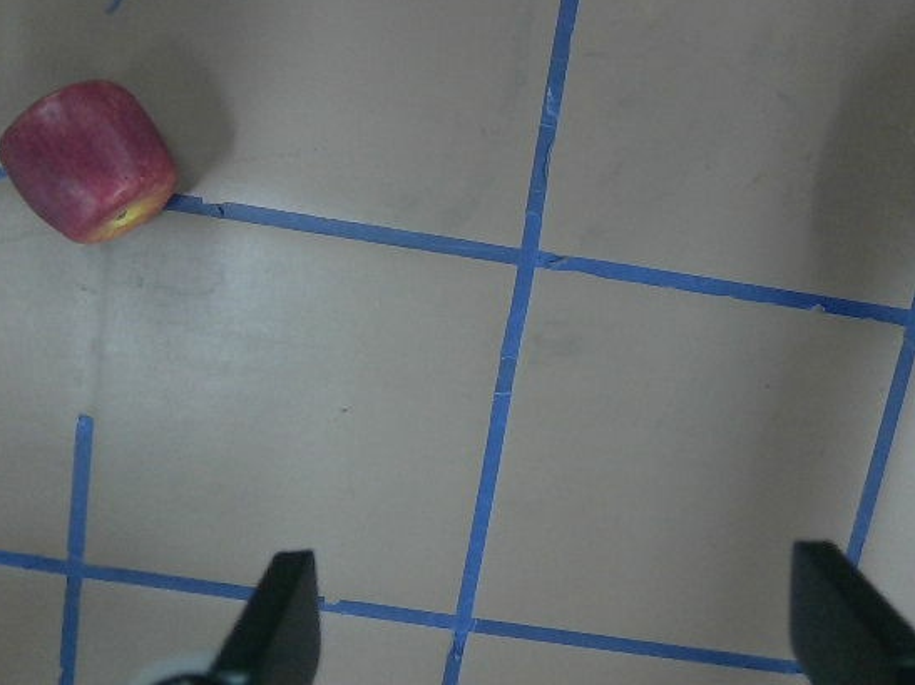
The breadth of the maroon apple seen at 84,154 is about 7.2 centimeters.
By my estimate, the maroon apple seen at 84,154 is 38.6 centimeters from the camera.
